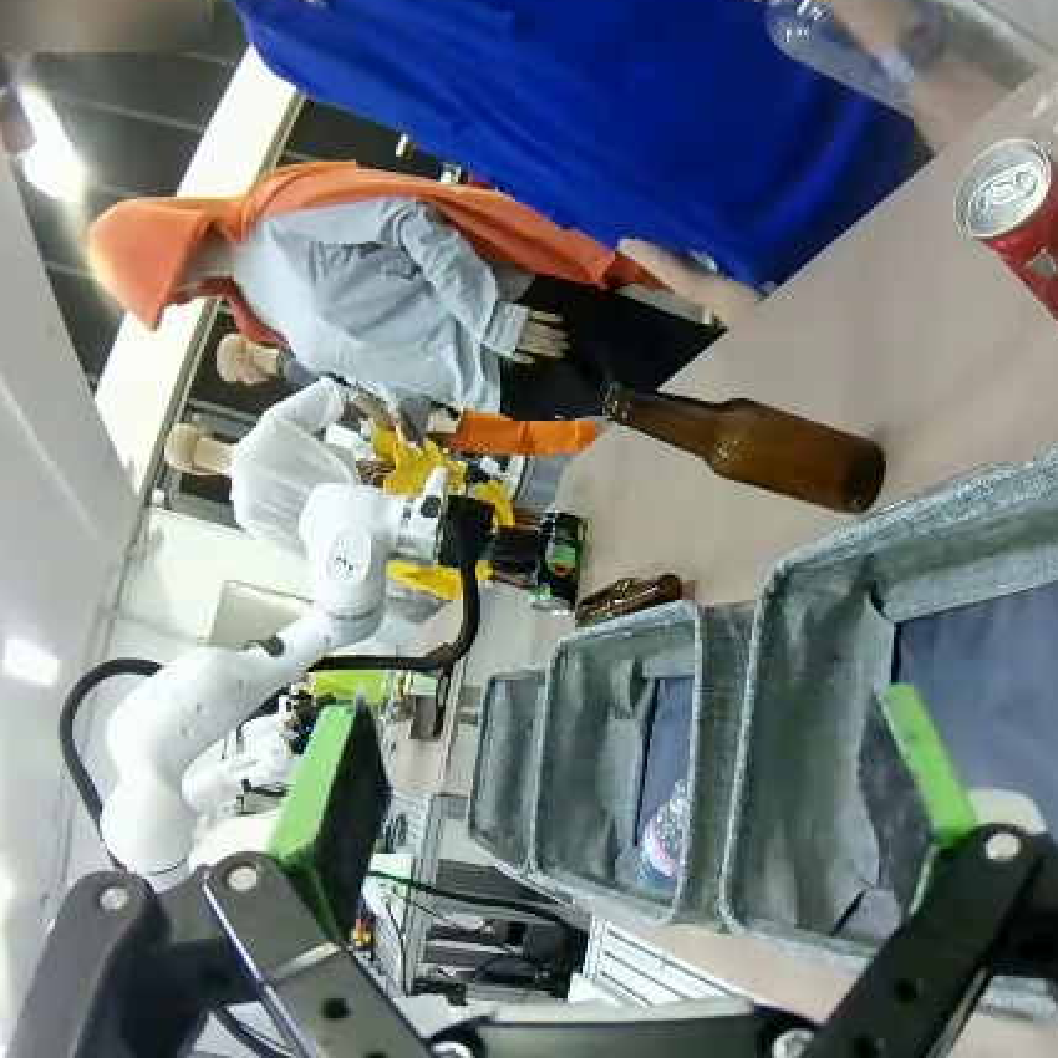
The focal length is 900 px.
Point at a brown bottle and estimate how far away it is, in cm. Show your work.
Location: (785, 454)
Edges: (731, 479), (756, 403)
Size in pixels = √((756 - 731)² + (479 - 403)²) = 80 px
Physical size ≈ 5.0 cm
Distance from the camera = focal length × physical size / size in pixels = 900 × 5.0 / 80 = 56.2 cm
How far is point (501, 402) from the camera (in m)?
1.60
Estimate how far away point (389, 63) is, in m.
0.74
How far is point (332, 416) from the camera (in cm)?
272.4
